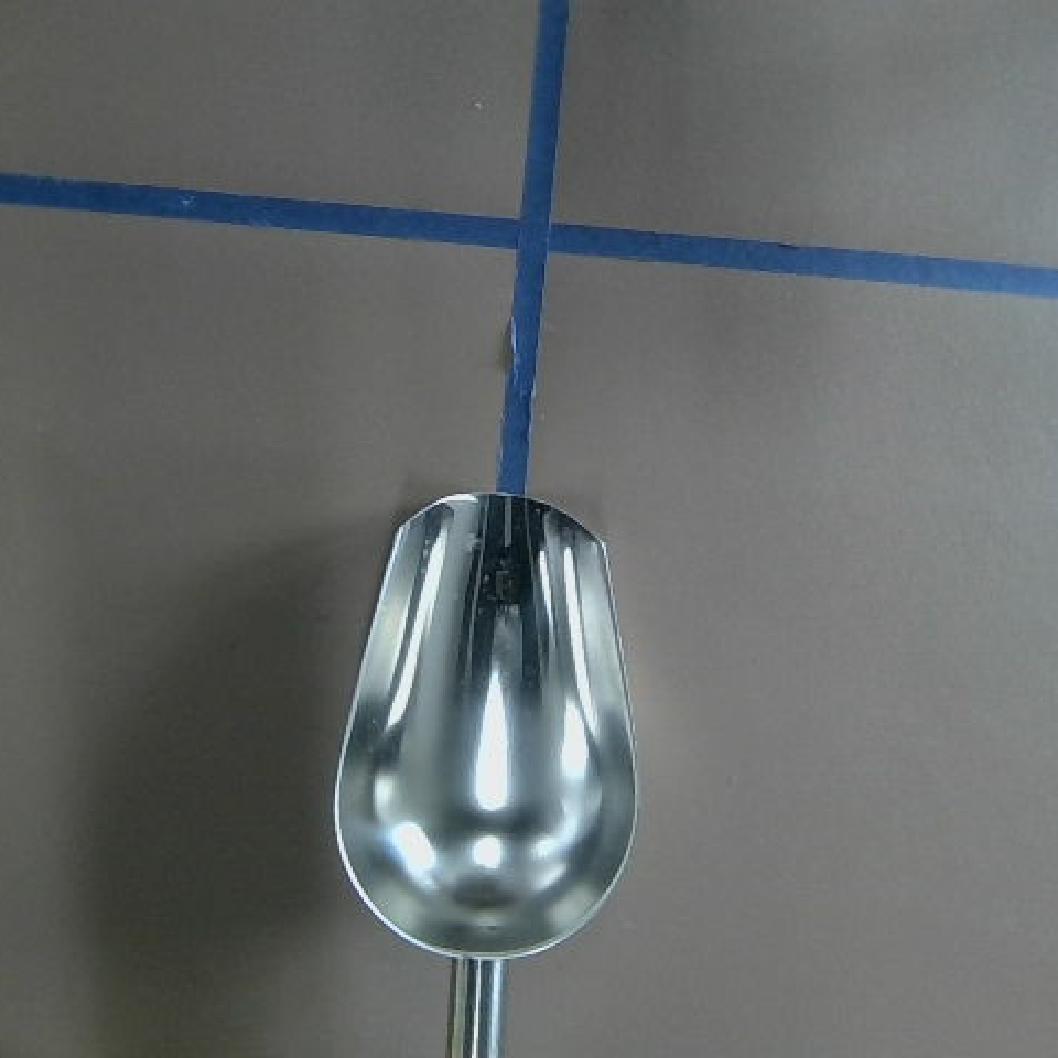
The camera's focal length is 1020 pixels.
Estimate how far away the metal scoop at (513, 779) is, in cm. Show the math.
Real size ≈ 9.8 cm
Opposite edges: (342, 749), (635, 802)
Size in the image = √((635 - 342)² + (802 - 749)²) = 298 px
Distance from the camera = focal length · real size / size in the image = 1020 · 9.8 / 298 = 33.5 cm
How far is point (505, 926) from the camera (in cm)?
32.9
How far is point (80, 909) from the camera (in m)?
0.364
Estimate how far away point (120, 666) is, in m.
0.358
